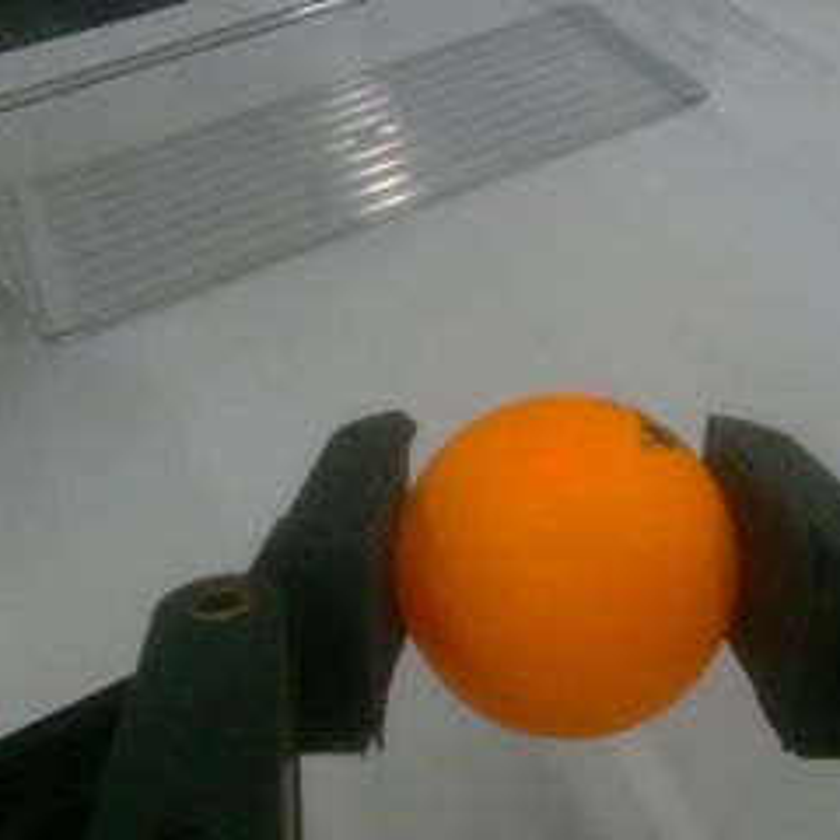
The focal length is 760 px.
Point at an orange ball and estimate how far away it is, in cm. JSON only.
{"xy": [565, 561], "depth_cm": 7.5}
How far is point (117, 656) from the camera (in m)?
0.172
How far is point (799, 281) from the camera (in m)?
0.229
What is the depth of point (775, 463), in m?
0.084
